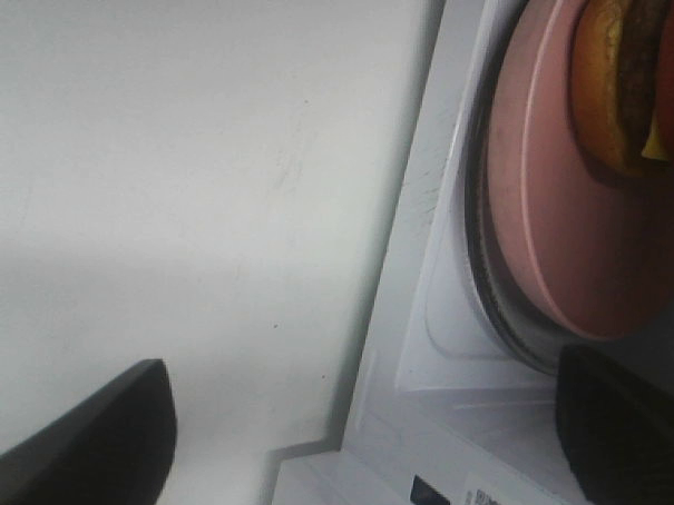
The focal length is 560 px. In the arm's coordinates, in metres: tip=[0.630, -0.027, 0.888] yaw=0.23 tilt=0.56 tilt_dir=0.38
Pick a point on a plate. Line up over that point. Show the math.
Plate: at (578, 223)
Going straight down, the gripper lands at: (170, 238)
Offset right in the picture: about 0.201 m
Offset up in the picture: about -0.006 m, after correcting for the viewing angle (in raw pixels, the point is above the landing spot)
Picture right, in the arm's axes = (cos(yaw), sin(yaw)) = (cos(0.23), sin(0.23)) = (0.974, 0.228)
Picture up, in the arm's axes = (-sin(yaw), cos(yaw)) = (-0.228, 0.974)
Move = offset right * picture right + offset up * picture up = 0.201 * (0.974, 0.228) + (-0.006) * (-0.228, 0.974) = (0.197, 0.040) m
Target = tip + move = (0.630, -0.027) + (0.197, 0.040) = (0.827, 0.013) m
Distance to move = sqrt(0.197^2 + 0.040^2) = 0.201 m
Already lined up (within 0.02 m)? 0.201 >= 0.02, so no
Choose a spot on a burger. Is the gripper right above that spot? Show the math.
Burger: at (646, 77)
Going straight down, the gripper lands at: (170, 238)
Offset right in the picture: about 0.183 m
Offset up in the picture: about 0.068 m
Picture right, in the arm's axes = (cos(yaw), sin(yaw)) = (cos(0.23), sin(0.23)) = (0.974, 0.228)
Picture up, in the arm's axes = (-sin(yaw), cos(yaw)) = (-0.228, 0.974)
Move = offset right * picture right + offset up * picture up = 0.183 * (0.974, 0.228) + 0.068 * (-0.228, 0.974) = (0.163, 0.108) m
Target = tip + move = (0.630, -0.027) + (0.163, 0.108) = (0.793, 0.081) m
Distance to move = sqrt(0.163^2 + 0.108^2) = 0.196 m
Lined up (within 0.02 m)? 0.196 >= 0.02, so no
